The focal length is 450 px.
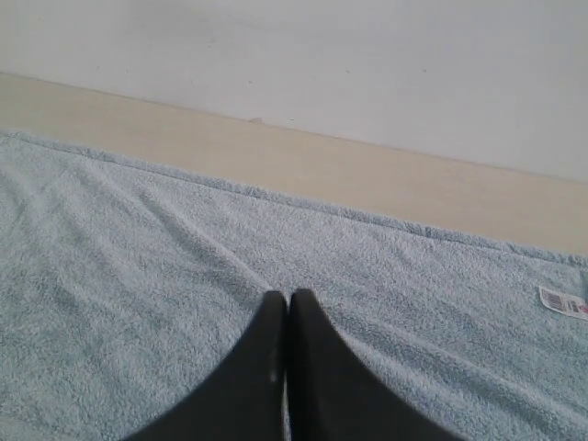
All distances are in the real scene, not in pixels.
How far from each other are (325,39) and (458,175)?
0.254 metres

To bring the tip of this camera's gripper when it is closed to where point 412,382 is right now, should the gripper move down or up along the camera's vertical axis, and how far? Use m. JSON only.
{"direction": "down", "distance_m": 0.106}

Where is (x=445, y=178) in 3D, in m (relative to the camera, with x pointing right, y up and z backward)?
(0.202, 0.031, -0.602)

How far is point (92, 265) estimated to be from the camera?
0.428 metres

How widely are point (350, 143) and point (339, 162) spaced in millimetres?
58

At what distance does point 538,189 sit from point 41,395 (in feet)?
1.921

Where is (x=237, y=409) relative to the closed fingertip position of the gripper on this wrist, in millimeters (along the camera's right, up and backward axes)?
(-7, 2, 54)

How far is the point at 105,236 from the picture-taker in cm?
46.2

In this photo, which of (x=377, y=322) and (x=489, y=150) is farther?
(x=489, y=150)

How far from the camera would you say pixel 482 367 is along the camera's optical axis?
1.188 ft

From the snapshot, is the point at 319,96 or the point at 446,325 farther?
the point at 319,96

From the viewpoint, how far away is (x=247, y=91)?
68.0cm

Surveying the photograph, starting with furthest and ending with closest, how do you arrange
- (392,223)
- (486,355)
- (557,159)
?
(557,159), (392,223), (486,355)

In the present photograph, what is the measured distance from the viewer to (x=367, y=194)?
55.9cm

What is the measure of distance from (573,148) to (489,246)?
22.8cm

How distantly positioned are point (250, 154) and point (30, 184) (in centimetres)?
26.7

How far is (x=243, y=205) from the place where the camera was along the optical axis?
1.709 ft

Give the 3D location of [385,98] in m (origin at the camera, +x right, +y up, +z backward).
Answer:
(0.128, 0.142, -0.626)

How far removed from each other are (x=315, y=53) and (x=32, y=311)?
451mm

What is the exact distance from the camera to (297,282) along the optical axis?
1.396 feet

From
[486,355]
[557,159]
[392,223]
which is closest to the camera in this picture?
[486,355]

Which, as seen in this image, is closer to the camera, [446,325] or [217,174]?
[446,325]

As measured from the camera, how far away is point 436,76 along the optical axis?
0.589 meters

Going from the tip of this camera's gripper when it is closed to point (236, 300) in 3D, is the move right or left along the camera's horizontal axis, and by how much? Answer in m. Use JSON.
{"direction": "left", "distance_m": 0.049}

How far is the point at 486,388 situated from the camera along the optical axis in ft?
1.131

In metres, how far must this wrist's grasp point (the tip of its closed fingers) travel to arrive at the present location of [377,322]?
0.285

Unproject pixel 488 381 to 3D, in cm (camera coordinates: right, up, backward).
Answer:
(14.8, -13.6, -34.6)
